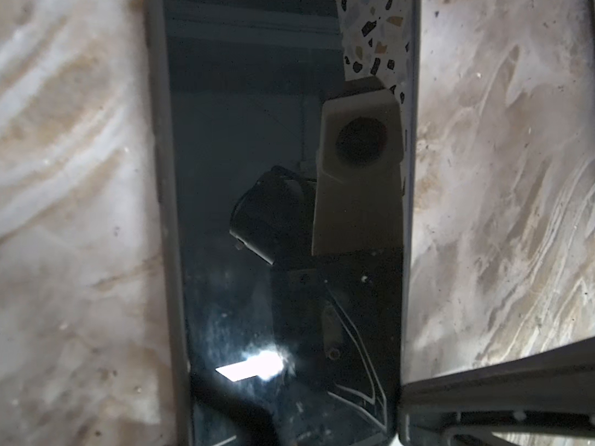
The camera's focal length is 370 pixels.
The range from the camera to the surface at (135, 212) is eight centimetres.
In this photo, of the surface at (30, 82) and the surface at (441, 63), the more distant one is the surface at (441, 63).
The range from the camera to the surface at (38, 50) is seven centimetres.
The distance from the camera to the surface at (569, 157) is nineteen centimetres.
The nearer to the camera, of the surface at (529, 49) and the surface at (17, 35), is the surface at (17, 35).
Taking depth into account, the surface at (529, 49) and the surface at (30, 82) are eighteen centimetres apart.
